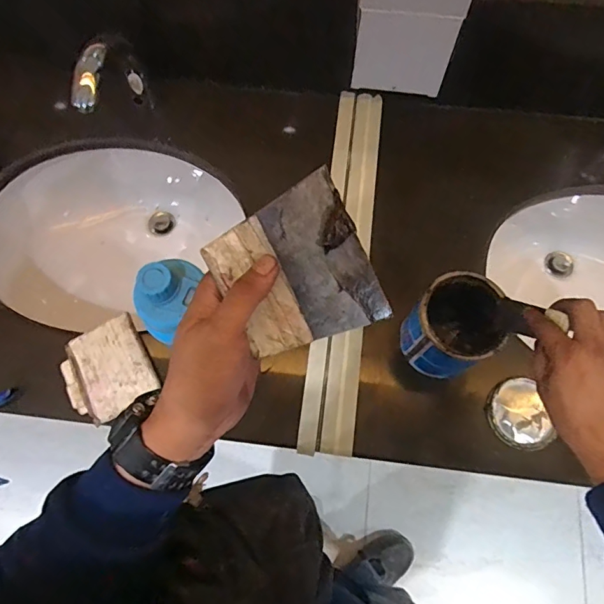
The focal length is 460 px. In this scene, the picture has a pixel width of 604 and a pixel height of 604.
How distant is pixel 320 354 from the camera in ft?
2.116

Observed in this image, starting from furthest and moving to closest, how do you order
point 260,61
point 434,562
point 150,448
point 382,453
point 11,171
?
point 434,562, point 260,61, point 11,171, point 382,453, point 150,448

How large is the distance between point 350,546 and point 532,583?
54.3 centimetres

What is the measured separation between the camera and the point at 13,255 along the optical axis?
0.781 meters

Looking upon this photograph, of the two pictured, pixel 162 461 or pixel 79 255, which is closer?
pixel 162 461

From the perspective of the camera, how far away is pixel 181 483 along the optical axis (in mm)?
314

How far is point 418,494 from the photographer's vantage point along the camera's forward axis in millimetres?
1369

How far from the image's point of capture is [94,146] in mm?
817

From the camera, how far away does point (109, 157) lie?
2.748 feet

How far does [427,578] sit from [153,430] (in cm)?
131.5

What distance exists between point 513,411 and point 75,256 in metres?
0.786

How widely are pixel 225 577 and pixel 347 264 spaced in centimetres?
23.4

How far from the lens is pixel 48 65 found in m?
0.762

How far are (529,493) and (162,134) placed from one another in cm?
139.9

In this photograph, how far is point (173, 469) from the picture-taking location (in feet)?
0.990

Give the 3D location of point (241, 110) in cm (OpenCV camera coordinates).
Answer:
(-11.7, -37.0, 88.3)

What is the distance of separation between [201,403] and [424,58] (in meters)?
0.517

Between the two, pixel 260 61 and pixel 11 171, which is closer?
pixel 11 171

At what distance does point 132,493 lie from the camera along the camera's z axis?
309 millimetres

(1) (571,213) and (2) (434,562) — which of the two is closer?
(1) (571,213)

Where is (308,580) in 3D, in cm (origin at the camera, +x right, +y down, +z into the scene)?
(0.4, 19.7, 32.3)

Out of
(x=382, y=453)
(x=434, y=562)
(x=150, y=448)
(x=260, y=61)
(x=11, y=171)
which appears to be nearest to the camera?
(x=150, y=448)

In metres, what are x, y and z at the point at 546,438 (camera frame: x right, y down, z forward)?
(0.325, 0.181, 0.605)
